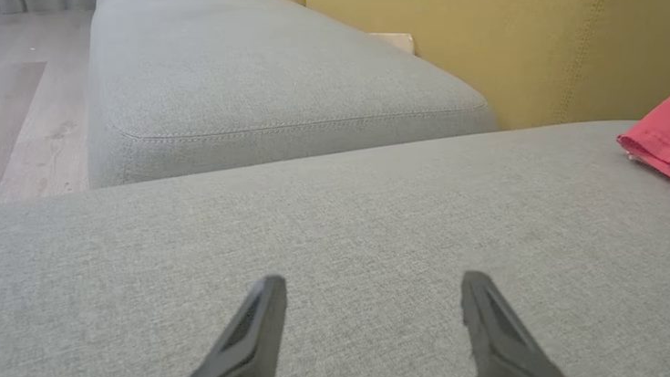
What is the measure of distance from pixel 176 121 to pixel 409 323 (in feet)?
1.346

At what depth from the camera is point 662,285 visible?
214 millimetres

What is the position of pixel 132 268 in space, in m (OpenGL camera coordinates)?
(-0.097, -0.039, -0.218)

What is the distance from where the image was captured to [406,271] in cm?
21.7

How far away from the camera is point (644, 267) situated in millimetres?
228

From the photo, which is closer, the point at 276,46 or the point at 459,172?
the point at 459,172

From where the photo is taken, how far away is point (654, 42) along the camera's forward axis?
2.055 feet

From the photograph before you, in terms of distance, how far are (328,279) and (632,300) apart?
0.494 ft

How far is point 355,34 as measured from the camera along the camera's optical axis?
36.69 inches

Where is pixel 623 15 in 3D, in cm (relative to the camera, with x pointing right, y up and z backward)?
(38.4, 23.1, -58.9)

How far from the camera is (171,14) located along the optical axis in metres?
0.933

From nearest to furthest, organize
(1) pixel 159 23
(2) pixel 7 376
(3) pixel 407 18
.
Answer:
(2) pixel 7 376 → (1) pixel 159 23 → (3) pixel 407 18

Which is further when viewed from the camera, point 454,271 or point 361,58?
point 361,58

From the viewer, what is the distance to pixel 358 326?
7.22 inches

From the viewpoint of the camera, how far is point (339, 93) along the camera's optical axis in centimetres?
60.3

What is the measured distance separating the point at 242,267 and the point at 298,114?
36.1 cm

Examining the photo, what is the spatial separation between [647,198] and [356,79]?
0.416 meters

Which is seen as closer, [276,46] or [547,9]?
[547,9]

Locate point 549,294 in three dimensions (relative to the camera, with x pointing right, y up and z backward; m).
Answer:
(0.104, -0.051, -0.205)

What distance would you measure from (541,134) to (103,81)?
568 mm

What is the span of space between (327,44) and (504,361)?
0.773 m

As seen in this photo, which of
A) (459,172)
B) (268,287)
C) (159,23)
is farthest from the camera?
(159,23)

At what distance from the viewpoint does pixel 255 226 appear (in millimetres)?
254
